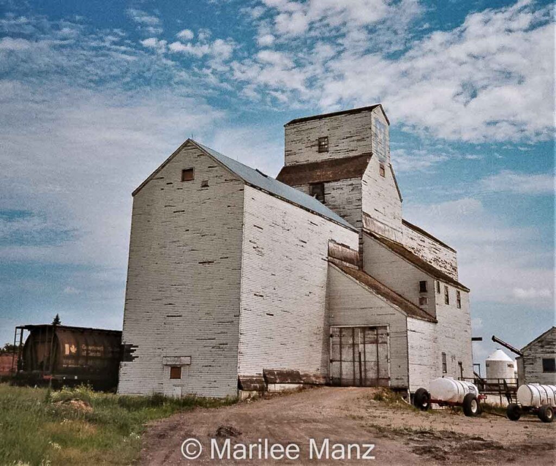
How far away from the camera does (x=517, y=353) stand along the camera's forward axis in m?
51.8

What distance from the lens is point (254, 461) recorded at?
1325cm

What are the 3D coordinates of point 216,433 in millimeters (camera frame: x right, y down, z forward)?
(-1635, 5370, 16453)

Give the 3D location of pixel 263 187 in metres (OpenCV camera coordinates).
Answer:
(-0.70, -2.20, 29.84)

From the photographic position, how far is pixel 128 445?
14.5 meters

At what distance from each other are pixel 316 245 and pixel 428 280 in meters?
7.81

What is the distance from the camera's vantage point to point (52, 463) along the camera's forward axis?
11.8 metres

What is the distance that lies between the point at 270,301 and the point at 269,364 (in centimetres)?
285

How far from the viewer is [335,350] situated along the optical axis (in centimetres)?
3250

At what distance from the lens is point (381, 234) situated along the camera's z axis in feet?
138

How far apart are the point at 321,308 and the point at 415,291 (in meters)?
6.94

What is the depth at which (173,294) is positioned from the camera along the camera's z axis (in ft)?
92.0

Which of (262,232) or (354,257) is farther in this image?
(354,257)

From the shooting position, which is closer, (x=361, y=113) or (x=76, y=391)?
(x=76, y=391)

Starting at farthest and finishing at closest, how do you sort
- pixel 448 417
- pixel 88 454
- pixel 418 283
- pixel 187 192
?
1. pixel 418 283
2. pixel 187 192
3. pixel 448 417
4. pixel 88 454

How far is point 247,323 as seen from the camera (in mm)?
26656

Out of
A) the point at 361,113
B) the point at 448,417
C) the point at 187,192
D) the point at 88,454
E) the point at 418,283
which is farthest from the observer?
the point at 361,113

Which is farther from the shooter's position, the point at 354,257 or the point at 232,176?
the point at 354,257

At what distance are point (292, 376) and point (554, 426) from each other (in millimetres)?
11300

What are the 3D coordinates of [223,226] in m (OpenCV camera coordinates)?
(-2.44, -0.31, 27.75)

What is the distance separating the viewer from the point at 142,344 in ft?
92.2

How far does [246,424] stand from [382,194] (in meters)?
26.9

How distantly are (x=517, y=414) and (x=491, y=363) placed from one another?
110ft
